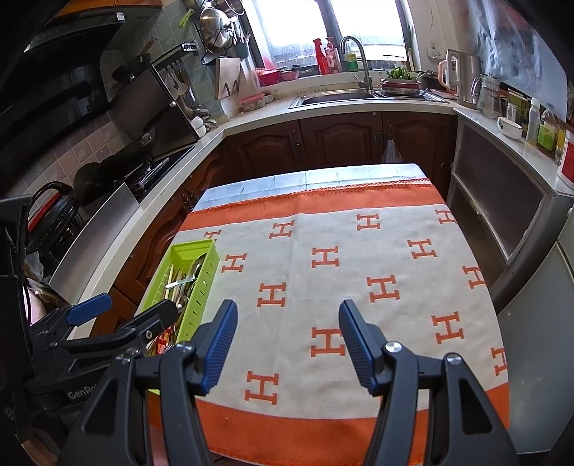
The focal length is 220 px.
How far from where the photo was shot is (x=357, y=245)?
374 millimetres

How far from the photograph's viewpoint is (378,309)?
11.22 inches

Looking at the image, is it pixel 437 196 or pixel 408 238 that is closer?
pixel 408 238

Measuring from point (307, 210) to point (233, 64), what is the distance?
1057 millimetres

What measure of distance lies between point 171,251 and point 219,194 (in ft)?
0.894

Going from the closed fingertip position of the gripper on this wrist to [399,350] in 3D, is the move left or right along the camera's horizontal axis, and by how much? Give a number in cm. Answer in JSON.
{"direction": "right", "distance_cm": 4.5}

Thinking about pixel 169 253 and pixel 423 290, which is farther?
pixel 169 253

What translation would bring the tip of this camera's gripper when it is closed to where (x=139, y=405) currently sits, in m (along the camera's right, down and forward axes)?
(-0.059, 0.025, -0.075)

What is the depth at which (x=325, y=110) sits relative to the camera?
77.4cm

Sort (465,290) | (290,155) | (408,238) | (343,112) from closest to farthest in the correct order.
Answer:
(465,290) → (408,238) → (343,112) → (290,155)

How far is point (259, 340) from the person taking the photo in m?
0.296

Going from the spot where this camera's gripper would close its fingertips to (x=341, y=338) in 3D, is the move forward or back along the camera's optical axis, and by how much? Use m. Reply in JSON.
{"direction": "forward", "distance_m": 0.141}

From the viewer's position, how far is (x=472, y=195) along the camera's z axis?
0.649 meters

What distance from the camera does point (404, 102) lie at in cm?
67.6

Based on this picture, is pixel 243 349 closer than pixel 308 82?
Yes

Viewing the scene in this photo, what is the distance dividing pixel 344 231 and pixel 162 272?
0.371 m

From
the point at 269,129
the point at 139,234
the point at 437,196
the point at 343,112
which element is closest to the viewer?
the point at 437,196

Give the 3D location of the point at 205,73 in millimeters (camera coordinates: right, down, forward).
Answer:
(-422, -888, 802)

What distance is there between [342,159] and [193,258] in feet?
2.591

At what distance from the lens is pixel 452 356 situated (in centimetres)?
6.4

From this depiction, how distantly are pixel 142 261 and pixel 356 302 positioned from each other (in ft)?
1.741

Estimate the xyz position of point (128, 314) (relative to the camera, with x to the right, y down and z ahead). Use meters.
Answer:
(-0.403, 0.171, 0.427)

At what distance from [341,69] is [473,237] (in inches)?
48.39

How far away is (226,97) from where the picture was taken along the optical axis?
97.2 cm

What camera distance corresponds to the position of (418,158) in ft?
2.758

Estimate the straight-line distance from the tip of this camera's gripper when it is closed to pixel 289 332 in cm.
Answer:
18.6

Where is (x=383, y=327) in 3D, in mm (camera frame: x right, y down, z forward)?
(129, 109, 264)
